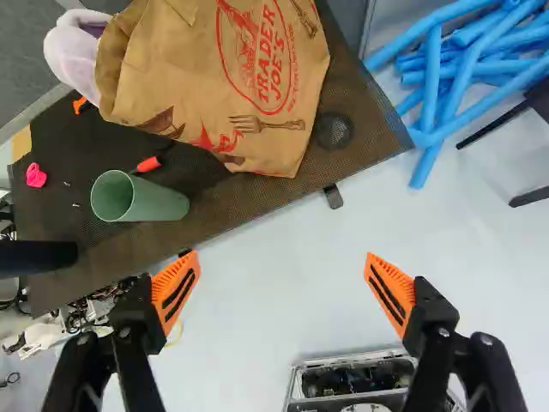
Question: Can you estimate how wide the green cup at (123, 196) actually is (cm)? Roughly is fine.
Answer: Approximately 8 centimetres

